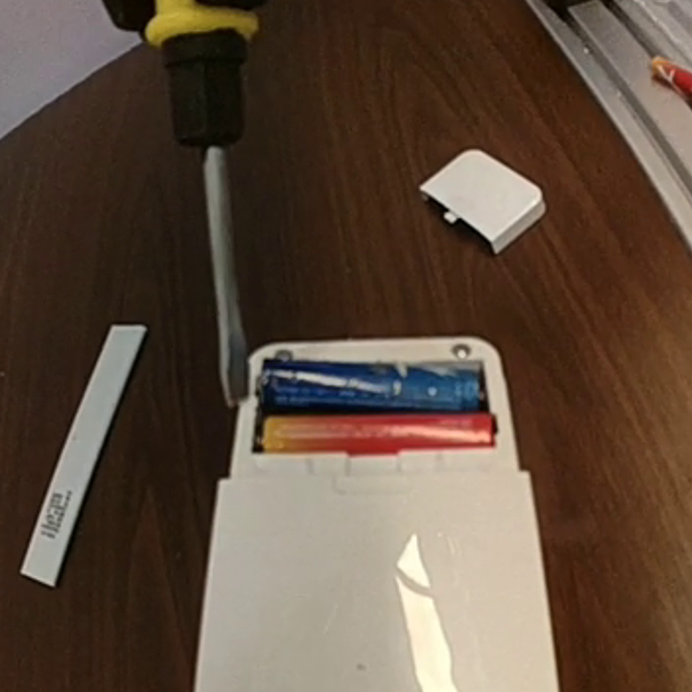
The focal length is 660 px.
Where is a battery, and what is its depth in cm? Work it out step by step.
Position in the image: (295, 386)
Endpoints: (260, 387), (482, 387)
Span in pixels = 482 − 260 = 222 px
Real span ≈ 4.3 cm
Depth = focal length × real span / span in pixels = 660 × 4.3 / 222 = 12.8 cm
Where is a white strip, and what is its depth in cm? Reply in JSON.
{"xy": [63, 500], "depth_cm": 32.5}
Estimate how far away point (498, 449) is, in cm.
11.7
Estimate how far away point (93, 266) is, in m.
0.41
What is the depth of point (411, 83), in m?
0.36
